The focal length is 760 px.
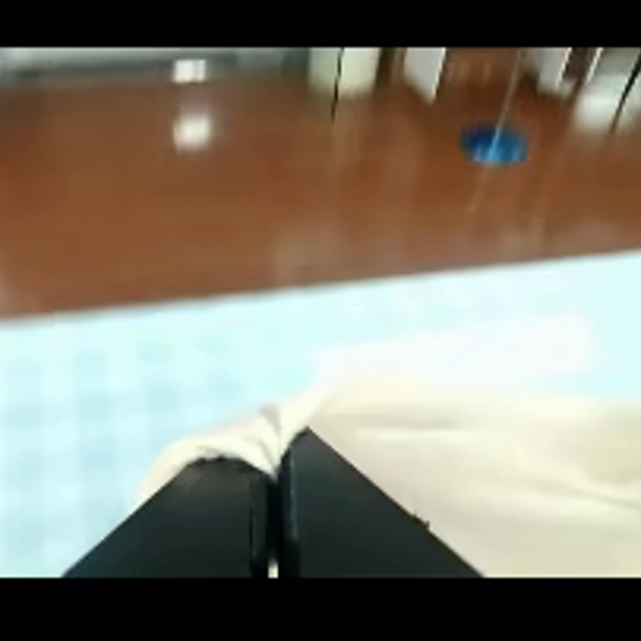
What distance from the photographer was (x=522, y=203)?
2.318m

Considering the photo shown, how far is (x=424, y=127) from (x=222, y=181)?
0.770 meters

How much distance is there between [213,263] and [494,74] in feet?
4.829

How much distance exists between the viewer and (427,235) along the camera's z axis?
2155 mm

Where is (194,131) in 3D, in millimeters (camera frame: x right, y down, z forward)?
(-389, -585, 2324)

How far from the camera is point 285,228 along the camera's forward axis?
2.097 metres

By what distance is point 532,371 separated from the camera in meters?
0.965

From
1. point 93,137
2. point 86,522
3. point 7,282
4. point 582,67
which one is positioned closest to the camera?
point 86,522

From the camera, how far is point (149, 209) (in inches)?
79.45

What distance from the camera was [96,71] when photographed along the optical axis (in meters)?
2.384

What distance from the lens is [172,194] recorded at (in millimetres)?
2087

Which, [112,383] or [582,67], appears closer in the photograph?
[112,383]

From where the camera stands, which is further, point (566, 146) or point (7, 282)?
point (566, 146)

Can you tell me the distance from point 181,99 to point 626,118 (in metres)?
1.558

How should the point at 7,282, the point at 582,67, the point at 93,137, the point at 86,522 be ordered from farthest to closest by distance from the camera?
the point at 582,67 → the point at 93,137 → the point at 7,282 → the point at 86,522

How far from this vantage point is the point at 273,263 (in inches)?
78.43

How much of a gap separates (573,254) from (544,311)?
1207 mm

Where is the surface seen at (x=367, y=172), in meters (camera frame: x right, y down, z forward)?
(0.144, -0.455, 2.335)

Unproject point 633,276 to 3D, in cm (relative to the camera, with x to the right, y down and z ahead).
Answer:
(45.1, -6.4, 112.0)

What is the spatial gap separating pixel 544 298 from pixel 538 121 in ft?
5.880

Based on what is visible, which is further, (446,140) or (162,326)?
(446,140)

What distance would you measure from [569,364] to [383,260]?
1105 mm

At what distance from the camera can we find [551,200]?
2.344 metres
